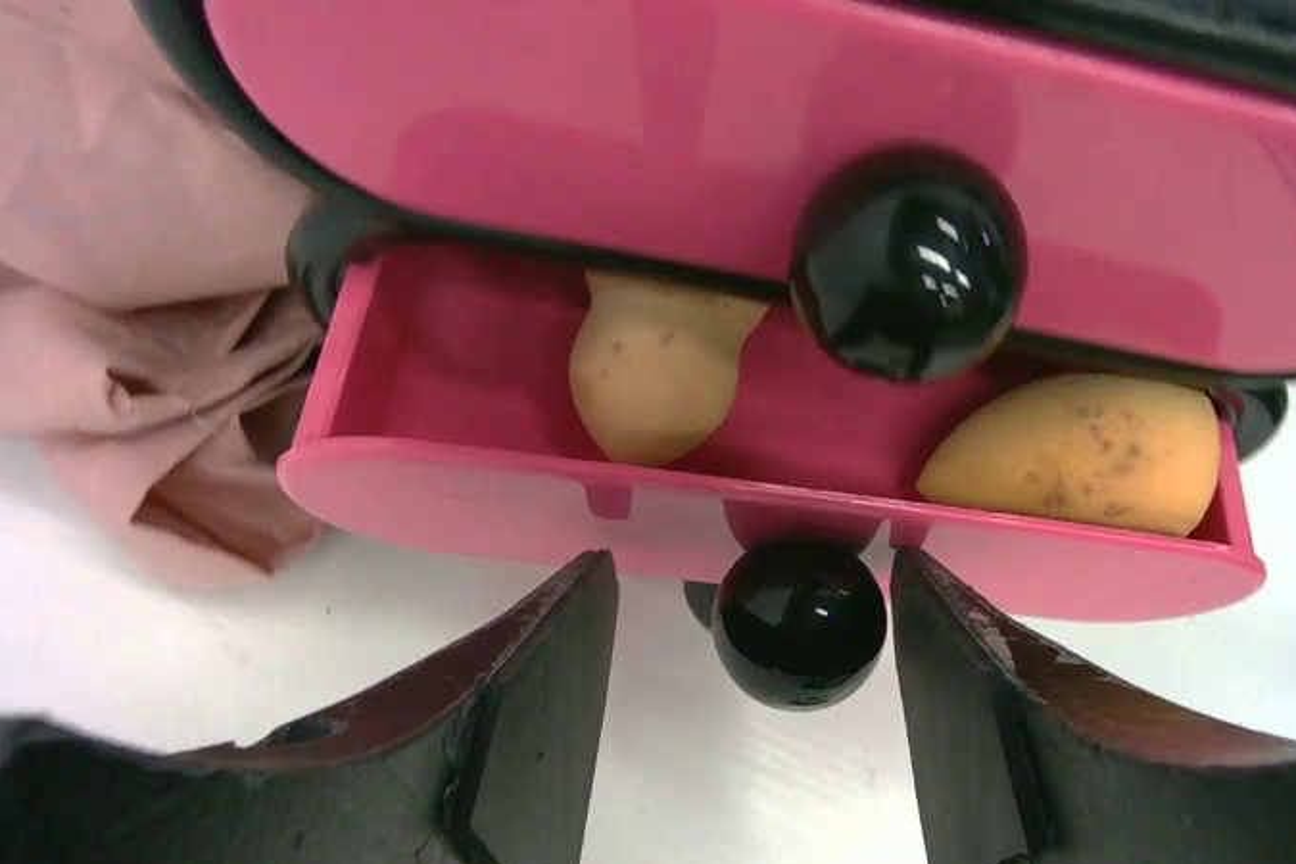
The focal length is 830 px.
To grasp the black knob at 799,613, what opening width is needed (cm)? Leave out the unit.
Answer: 3
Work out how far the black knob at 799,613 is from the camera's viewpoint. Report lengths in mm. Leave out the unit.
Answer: 134
